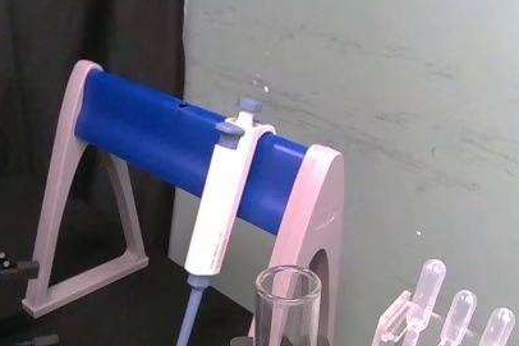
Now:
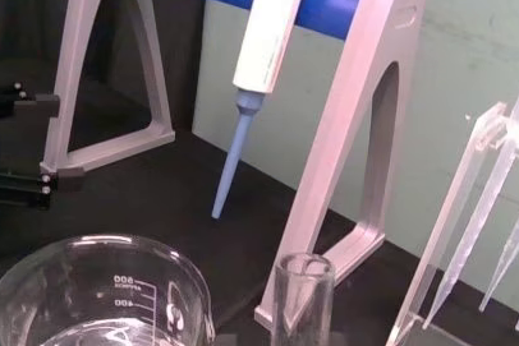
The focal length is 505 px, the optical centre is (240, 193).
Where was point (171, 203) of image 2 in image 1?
[142, 337]
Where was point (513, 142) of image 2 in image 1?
[413, 332]
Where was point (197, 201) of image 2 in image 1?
[164, 335]
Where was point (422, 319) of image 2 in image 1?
out of view
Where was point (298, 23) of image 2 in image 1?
[239, 216]
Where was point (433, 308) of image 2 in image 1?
out of view
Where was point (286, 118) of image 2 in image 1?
hidden
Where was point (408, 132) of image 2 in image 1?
[368, 241]
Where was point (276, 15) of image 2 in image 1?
[218, 219]
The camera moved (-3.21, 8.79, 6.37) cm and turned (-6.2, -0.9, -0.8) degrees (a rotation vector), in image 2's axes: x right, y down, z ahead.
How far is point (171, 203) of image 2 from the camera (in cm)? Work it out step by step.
Same point in image 1: (142, 337)
Lens distortion: small
With the camera's turn undone = (142, 337) rotated by (6.2, 0.9, 0.8) degrees = (151, 278)
Disparity in y = 278 - 203 = 75 px
Pixels from centre = 278 - 193 = 85 px
Depth = (focal length * move down - pixels from centre * move ahead) / disparity = (505 * 8.79 - 85 * 6.37) / 75 = (4438.95 - 541.45) / 75 = 3897.5 / 75 = 52.0 cm
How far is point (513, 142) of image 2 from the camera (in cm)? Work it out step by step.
Same point in image 1: (413, 332)
Lens distortion: small
With the camera's turn undone = (413, 332) rotated by (6.2, 0.9, 0.8) degrees = (416, 278)
Disparity in y = 278 - 142 = 136 px
Pixels from centre = 278 - 193 = 85 px
Depth = (focal length * move down - pixels from centre * move ahead) / disparity = (505 * 8.79 - 85 * 6.37) / 136 = (4438.95 - 541.45) / 136 = 3897.5 / 136 = 28.7 cm
